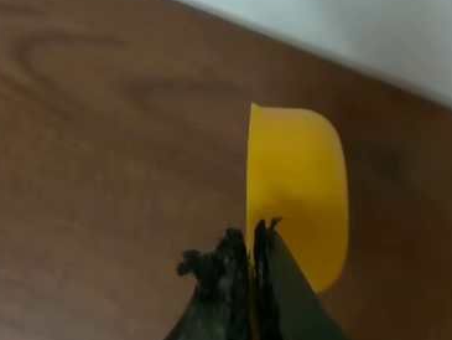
1. left shift needed to align gripper with the yellow scoop? Reply YES or NO.
NO
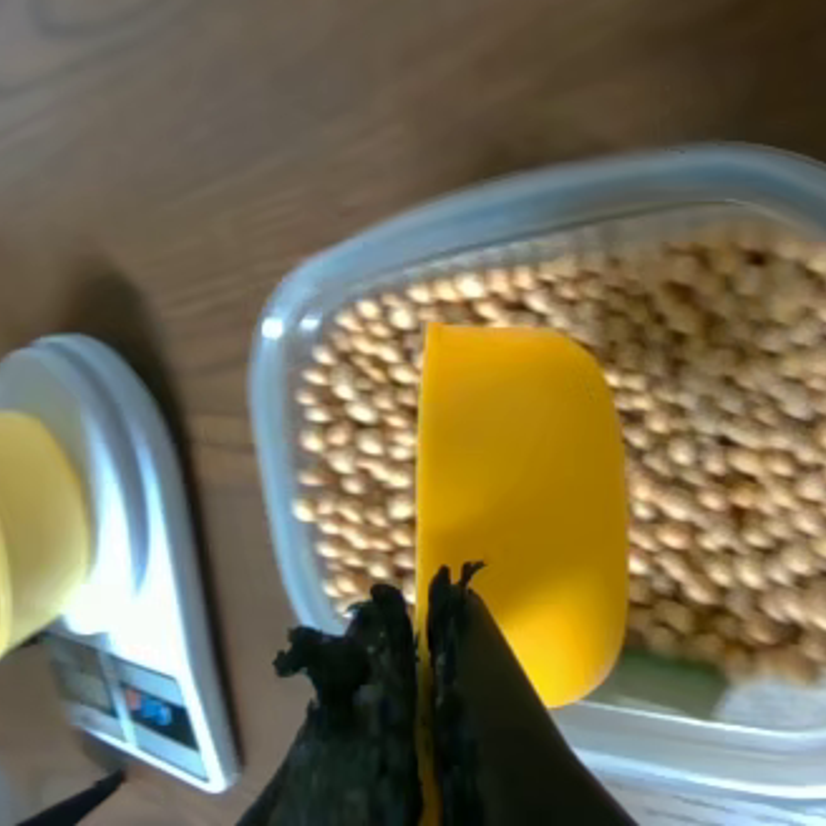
2. left shift needed to align gripper with the yellow scoop at (545, 527)? Reply YES or NO.
NO
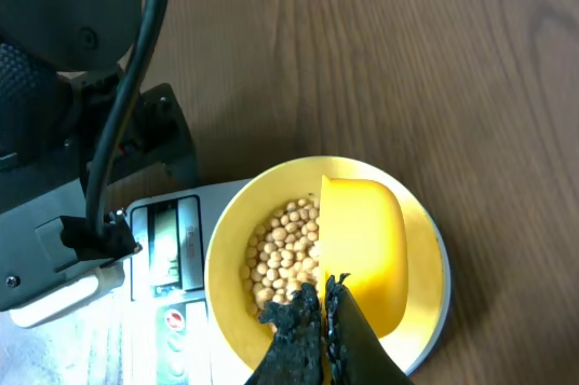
3. left shift needed to align gripper with the yellow scoop at (361, 216)? Reply YES or NO.
NO
